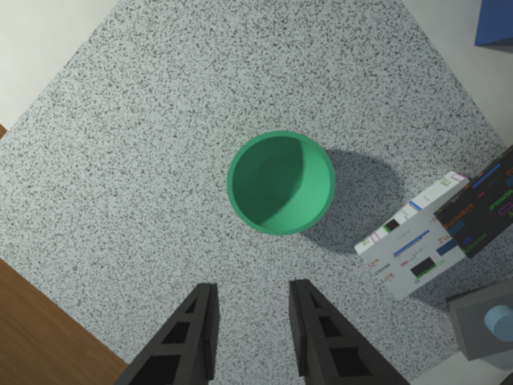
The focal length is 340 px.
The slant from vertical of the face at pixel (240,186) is 38°.
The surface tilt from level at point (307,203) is 46°.
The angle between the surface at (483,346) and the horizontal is 0°.
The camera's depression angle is 74°.
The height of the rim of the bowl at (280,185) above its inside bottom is 2.3 cm.
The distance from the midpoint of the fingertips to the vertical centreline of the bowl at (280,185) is 1.7 cm.
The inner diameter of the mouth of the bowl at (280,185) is 7.6 cm.
